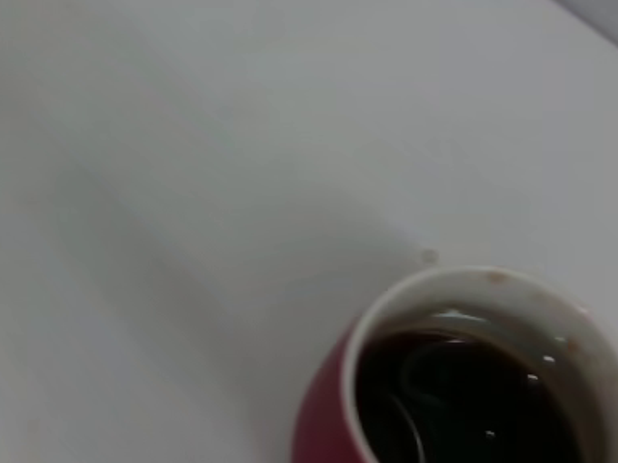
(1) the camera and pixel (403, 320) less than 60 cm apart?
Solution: yes
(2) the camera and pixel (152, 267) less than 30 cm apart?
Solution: no
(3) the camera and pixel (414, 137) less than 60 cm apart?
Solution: yes
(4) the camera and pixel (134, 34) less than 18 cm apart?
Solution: no
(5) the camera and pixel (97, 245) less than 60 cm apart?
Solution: yes
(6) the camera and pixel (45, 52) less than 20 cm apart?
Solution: no
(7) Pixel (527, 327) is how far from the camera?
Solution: about 29 cm
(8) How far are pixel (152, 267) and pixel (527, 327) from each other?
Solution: about 14 cm
